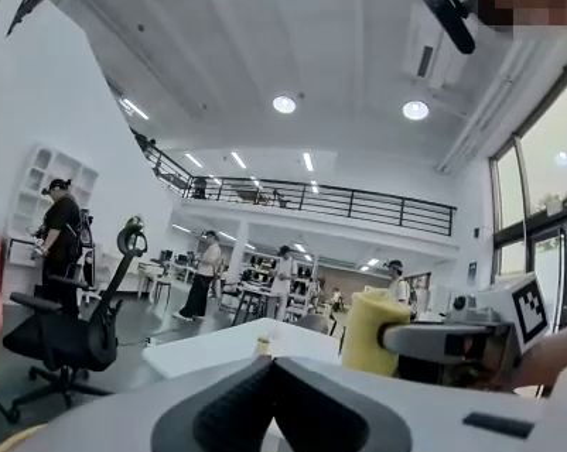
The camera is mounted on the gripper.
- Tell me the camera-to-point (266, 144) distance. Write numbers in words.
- six hundred nineteen centimetres
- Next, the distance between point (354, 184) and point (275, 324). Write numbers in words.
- five hundred twenty centimetres
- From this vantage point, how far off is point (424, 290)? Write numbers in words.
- four hundred seventy-one centimetres
